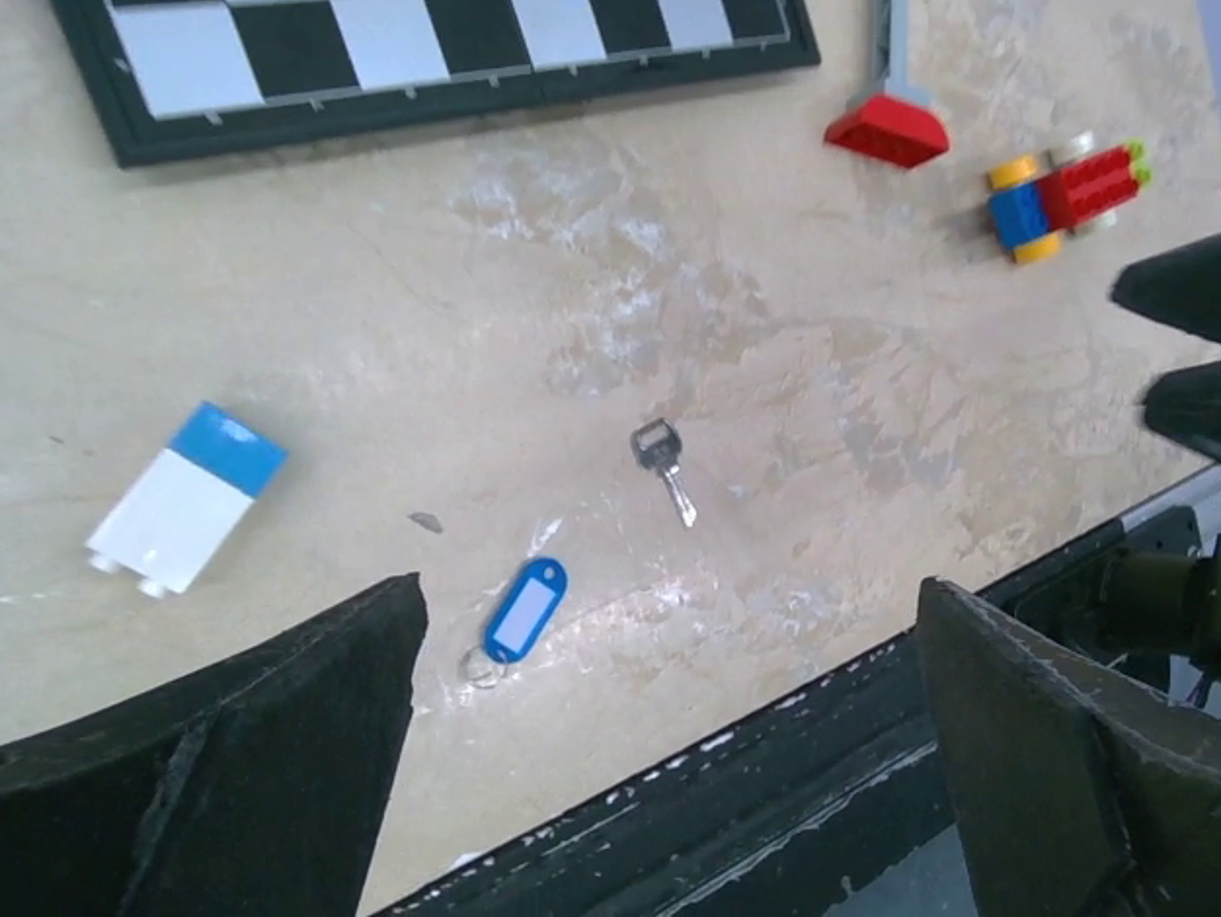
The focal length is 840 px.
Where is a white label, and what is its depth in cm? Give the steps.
Location: (521, 607)
Endpoints: (503, 646), (543, 586)
Size in the image = √((543 - 503)² + (646 - 586)²) = 72 px
Physical size ≈ 3.0 cm
Depth = focal length · physical size / size in the image = 840 · 3.0 / 72 = 35.0 cm
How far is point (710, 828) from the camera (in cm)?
40.2
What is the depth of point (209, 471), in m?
0.279
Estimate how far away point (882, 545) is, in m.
0.468
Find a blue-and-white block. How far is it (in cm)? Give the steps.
Location: (190, 500)
Endpoints: (131, 571), (247, 426)
Size in the image = √((247 - 131)² + (571 - 426)²) = 186 px
Physical size ≈ 5.8 cm
Depth = focal length · physical size / size in the image = 840 · 5.8 / 186 = 26.2 cm
